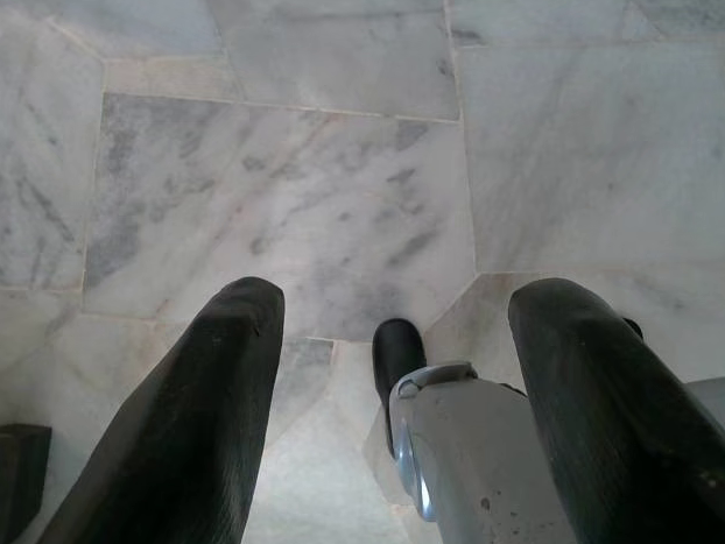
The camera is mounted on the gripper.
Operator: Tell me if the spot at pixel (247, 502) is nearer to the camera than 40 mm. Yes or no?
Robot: No
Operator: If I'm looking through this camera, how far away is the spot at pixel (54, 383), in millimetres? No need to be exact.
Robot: 661 mm
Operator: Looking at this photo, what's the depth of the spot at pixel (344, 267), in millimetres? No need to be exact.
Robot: 655 mm
